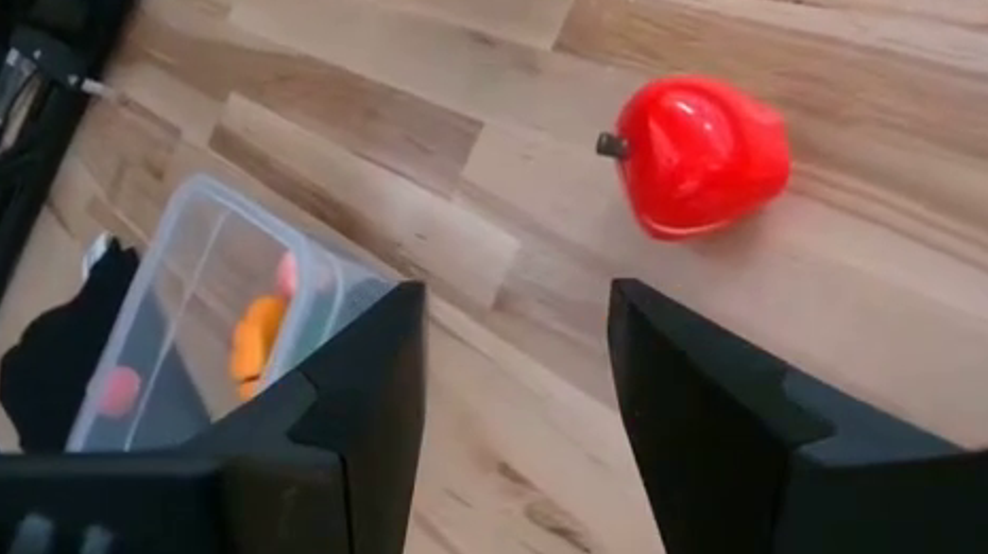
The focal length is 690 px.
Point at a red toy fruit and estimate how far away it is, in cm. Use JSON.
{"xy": [700, 153], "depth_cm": 22.8}
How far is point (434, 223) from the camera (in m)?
0.354
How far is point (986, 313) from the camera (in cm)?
21.2
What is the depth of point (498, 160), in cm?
34.0
